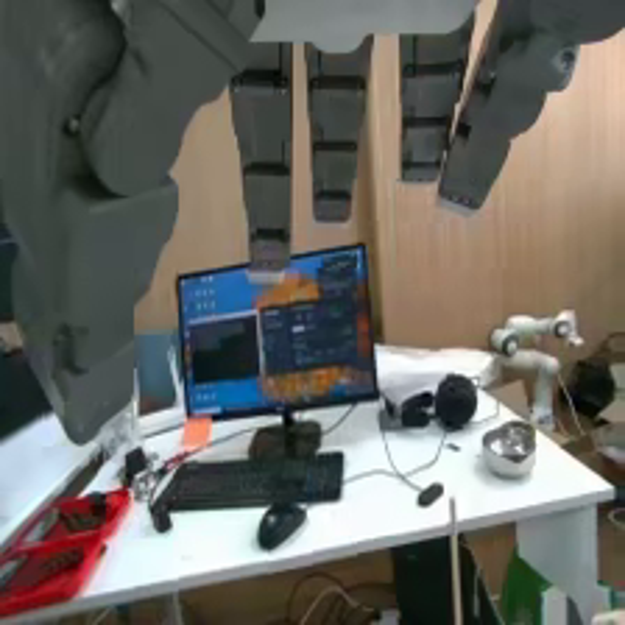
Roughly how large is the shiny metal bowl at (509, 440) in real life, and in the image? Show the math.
Physical size: about 10.8 cm
Edges: (509, 422), (509, 475)
Size in pixels = 475 - 422 = 53 px
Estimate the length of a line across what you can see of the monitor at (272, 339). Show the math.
Physical size: about 53.7 cm
Edges: (181, 347), (373, 331)
Size in pixels = sqrt((373 - 181)^2 + (347 - 331)^2) = 193 px
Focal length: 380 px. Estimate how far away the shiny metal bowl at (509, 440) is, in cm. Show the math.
Distance = focal length * physical size / size in pixels = 380 * 10.8 / 53 = 77.4 cm
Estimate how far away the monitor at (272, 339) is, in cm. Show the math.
Distance = focal length * physical size / size in pixels = 380 * 53.7 / 193 = 105.7 cm
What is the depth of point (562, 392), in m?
2.799
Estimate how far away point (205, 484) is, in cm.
92.1
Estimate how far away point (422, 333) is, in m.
2.570
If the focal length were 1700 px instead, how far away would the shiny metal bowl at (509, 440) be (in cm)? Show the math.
Distance = focal length * physical size / size in pixels = 1700 * 10.8 / 53 = 346.4 cm
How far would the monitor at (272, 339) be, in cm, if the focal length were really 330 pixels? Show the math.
Distance = focal length * physical size / size in pixels = 330 * 53.7 / 193 = 91.8 cm
